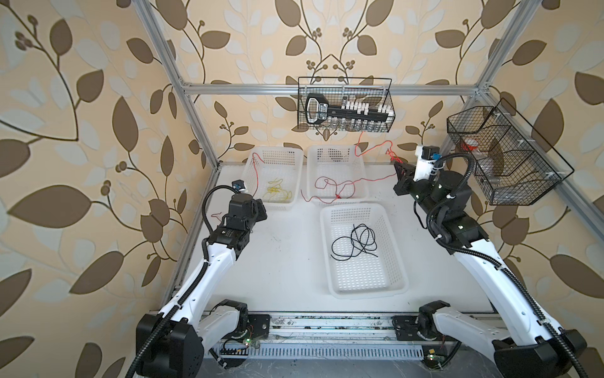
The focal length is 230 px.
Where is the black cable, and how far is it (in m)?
(361, 240), 0.930 m
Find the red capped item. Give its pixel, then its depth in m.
(470, 145), 0.816 m
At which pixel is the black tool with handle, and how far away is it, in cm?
(318, 110), 85.3 cm
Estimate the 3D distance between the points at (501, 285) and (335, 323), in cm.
50.8
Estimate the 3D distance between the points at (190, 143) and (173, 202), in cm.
28.6
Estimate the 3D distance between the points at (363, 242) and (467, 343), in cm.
44.3
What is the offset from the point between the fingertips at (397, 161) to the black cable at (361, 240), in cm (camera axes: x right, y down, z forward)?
-5.3, 28.8, 24.5
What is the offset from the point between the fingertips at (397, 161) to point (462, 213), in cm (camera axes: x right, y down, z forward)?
9.4, 13.7, -15.1
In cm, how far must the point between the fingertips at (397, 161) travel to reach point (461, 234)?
27.2
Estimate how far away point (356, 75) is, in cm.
89.7
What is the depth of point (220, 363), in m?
0.689
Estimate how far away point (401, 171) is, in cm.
66.9
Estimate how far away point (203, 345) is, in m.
0.474
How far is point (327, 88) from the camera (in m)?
0.915
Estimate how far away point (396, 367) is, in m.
0.688
